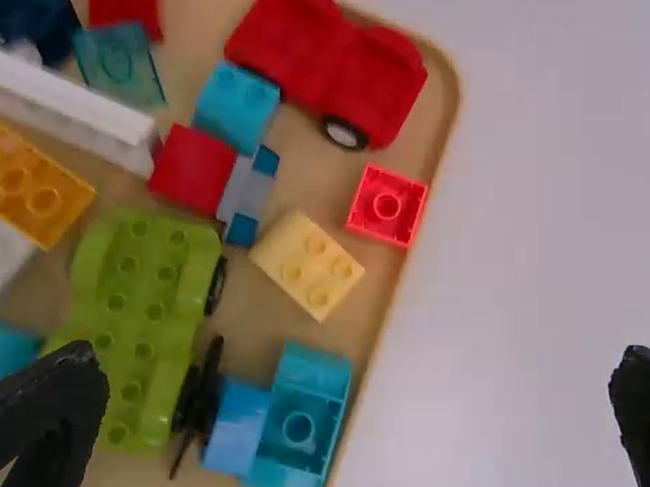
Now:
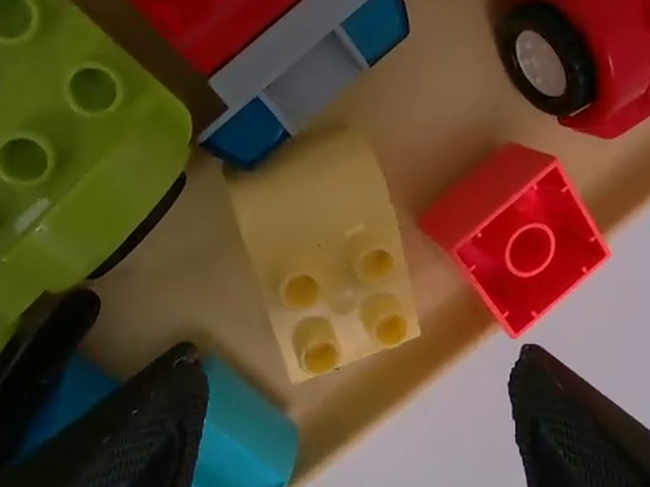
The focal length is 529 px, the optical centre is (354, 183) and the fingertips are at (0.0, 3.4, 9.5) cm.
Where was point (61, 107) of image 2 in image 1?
[170, 249]
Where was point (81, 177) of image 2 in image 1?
[187, 266]
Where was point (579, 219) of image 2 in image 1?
[397, 180]
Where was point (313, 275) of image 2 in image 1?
[297, 265]
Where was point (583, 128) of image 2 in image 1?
[375, 149]
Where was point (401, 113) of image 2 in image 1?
[302, 189]
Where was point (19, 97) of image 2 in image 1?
[155, 253]
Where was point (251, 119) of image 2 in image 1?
[238, 223]
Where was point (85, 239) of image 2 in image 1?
[197, 290]
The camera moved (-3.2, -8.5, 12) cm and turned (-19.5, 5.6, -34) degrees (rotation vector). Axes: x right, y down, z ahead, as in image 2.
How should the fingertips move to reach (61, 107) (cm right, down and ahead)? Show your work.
In image 1: (170, 249)
Lens distortion: small
With the camera's turn undone = (170, 249) rotated by (19.5, -5.6, 34) degrees = (150, -67)
Parallax in y = -67 − 107 = -174 px
Pixels from centre = -67 − 183 = -250 px
Depth = (focal length × move down − pixels from centre × move ahead) / parallax = (529 × (-8.5) − (-250) × 12) / (-174) = (-4496.5 − (-3000)) / (-174) = -1496.5 / (-174) = 8.6 cm
Right of the camera = (x − centre x) × depth / focal length = (61 − 354) × 8.6 / 529 = -4.8 cm
Down from the camera = (y − centre y) × depth / focal length = (107 − 183) × 8.6 / 529 = -1.2 cm
Offset = (right, down, depth) − fingertips = (-4.8, -1.2, 8.6) − (0.0, 3.4, 9.5) = (-4.8, -4.6, -0.9) cm
Would closing now pinch that exact spot? no
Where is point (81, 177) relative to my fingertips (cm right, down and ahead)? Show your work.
In image 1: (187, 266)
Lens distortion: small
With the camera's turn undone = (187, 266) rotated by (19.5, -5.6, 34) degrees = (158, -39)
Parallax in y = -39 − 177 = -216 px
Pixels from centre = -39 − 183 = -222 px
Depth = (focal length × move down − pixels from centre × move ahead) / parallax = (529 × (-8.5) − (-222) × 12) / (-216) = (-4496.5 − (-2664)) / (-216) = -1832.5 / (-216) = 8.5 cm
Right of the camera = (x − centre x) × depth / focal length = (81 − 354) × 8.5 / 529 = -4.4 cm
Down from the camera = (y − centre y) × depth / focal length = (177 − 183) × 8.5 / 529 = -0.1 cm
Offset = (right, down, depth) − fingertips = (-4.4, -0.1, 8.5) − (0.0, 3.4, 9.5) = (-4.4, -3.5, -1.0) cm
Would closing now pinch that exact spot? no
